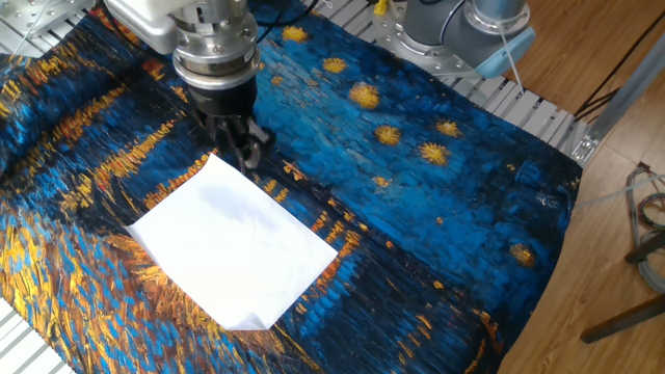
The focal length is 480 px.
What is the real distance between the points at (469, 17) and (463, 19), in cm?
2.2
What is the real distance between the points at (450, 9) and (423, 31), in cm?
8.4
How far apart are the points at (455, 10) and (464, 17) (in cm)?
4.0
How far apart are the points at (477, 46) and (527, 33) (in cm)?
8.5
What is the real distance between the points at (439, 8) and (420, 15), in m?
0.045
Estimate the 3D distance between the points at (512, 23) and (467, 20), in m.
0.079
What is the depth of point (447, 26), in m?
0.906
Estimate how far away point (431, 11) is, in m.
0.919
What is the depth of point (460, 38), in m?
0.894
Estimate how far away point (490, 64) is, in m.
0.870
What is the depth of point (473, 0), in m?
0.825
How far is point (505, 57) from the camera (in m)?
0.853
